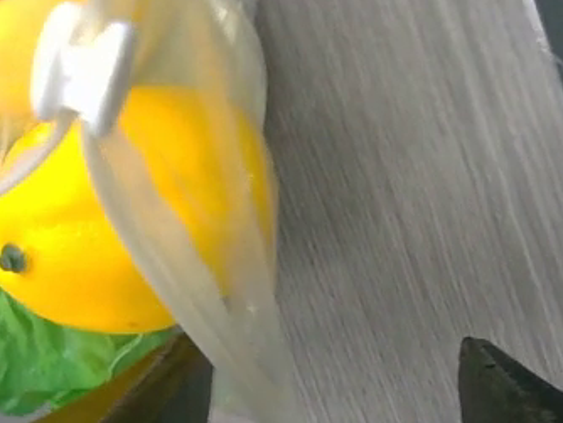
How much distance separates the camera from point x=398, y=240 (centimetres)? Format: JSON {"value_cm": 26.8}
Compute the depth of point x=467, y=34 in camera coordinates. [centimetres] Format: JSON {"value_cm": 24.4}
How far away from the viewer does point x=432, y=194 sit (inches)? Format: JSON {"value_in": 10.2}
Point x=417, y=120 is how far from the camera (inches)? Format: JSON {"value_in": 10.2}
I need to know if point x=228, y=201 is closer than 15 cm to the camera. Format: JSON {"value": false}
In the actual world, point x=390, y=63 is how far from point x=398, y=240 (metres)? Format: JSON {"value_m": 0.070}
